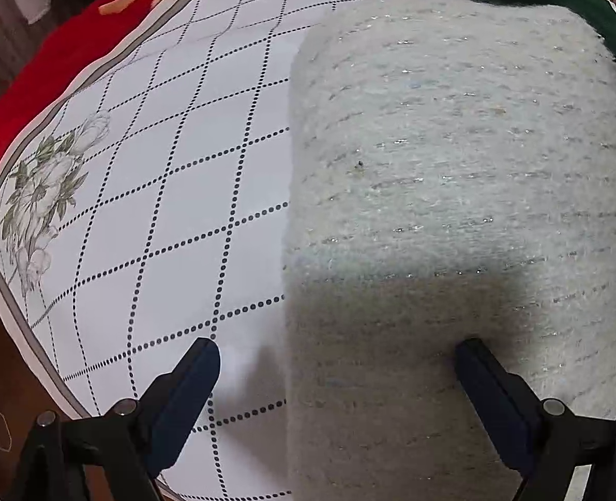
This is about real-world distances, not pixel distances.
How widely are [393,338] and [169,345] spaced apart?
0.368 ft

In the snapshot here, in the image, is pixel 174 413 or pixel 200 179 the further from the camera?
pixel 200 179

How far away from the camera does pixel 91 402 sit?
154 mm

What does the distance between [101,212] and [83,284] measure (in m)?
0.05

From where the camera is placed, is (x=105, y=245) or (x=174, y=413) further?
(x=105, y=245)

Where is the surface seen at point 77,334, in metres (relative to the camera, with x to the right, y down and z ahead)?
(-0.154, 0.054, 0.163)

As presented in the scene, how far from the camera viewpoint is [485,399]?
75 millimetres

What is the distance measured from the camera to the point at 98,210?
0.614ft

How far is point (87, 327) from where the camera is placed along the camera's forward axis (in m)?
0.16

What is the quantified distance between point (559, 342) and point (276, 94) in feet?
0.72

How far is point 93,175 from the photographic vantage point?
0.645ft

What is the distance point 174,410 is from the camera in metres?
0.07

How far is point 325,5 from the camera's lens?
245mm

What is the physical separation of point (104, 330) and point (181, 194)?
0.316 feet

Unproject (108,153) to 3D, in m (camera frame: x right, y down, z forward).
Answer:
(-0.155, -0.073, 0.201)

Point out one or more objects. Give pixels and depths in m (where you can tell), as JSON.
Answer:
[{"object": "bedspread", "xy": [153, 148], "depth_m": 0.198}, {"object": "fuzzy grey knit", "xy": [464, 209]}]

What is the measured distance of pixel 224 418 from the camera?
0.449 feet

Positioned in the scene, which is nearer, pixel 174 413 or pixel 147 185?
pixel 174 413
